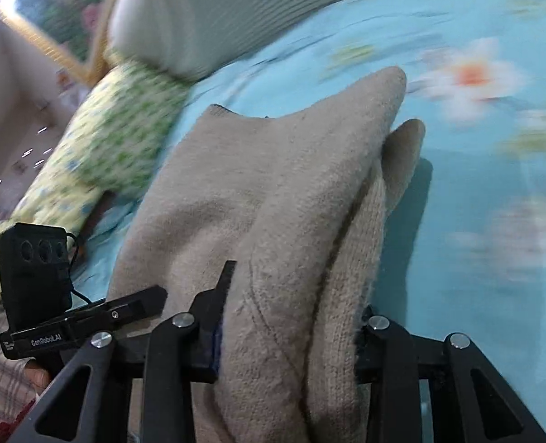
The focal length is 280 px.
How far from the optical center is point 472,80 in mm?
167

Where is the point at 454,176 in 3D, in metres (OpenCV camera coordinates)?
(0.123, -0.028, 0.159)

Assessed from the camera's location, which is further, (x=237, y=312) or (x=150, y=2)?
(x=150, y=2)

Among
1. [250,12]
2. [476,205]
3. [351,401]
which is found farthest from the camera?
[250,12]

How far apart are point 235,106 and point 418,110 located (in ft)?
0.969

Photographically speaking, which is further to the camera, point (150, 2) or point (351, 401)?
point (150, 2)

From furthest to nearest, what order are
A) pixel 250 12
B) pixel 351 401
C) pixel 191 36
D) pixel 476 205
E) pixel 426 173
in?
1. pixel 191 36
2. pixel 250 12
3. pixel 426 173
4. pixel 476 205
5. pixel 351 401

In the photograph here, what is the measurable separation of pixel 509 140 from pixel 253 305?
19.1cm

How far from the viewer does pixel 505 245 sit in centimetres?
11.7

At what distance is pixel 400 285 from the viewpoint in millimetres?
158

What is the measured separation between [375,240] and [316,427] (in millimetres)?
64

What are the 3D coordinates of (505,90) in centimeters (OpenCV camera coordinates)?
(18.0, -9.7, 14.0)

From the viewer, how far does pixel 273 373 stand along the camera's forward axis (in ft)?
0.226

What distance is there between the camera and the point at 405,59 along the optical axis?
0.716 ft

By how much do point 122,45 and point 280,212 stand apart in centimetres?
75.7

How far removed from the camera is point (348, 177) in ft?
0.302

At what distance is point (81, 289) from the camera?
57.0 centimetres

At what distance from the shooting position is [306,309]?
79 mm

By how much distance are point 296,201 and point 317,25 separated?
0.373m

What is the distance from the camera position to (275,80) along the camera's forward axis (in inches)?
14.41

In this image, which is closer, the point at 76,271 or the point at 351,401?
the point at 351,401

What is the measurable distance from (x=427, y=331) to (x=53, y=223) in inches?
30.21

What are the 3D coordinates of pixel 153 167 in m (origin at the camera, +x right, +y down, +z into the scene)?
(-0.293, -0.128, 0.627)
